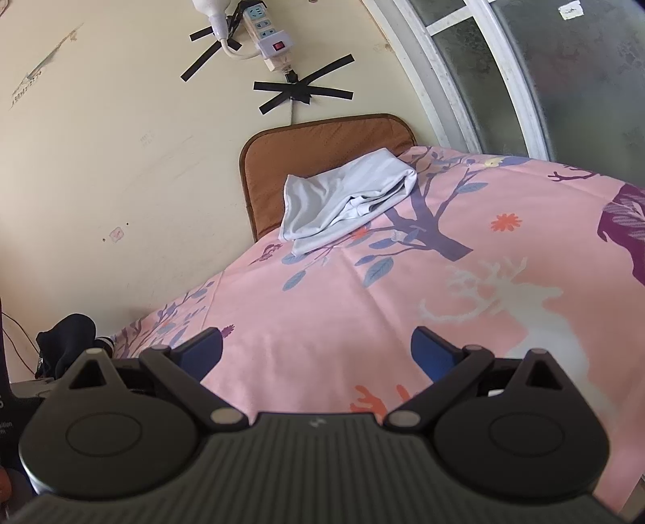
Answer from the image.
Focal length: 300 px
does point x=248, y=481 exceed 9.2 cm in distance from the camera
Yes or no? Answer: No
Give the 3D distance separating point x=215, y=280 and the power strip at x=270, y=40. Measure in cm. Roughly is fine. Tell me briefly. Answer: That's roughly 48 cm.
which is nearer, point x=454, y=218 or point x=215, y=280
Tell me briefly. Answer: Point x=454, y=218 is closest.
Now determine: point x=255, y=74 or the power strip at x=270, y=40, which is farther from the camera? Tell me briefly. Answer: point x=255, y=74
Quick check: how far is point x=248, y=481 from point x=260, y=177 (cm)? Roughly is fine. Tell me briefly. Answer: Somewhere around 57 cm.
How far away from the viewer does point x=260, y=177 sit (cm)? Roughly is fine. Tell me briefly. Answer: Its depth is about 57 cm.
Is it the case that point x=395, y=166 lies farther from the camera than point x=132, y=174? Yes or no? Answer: No
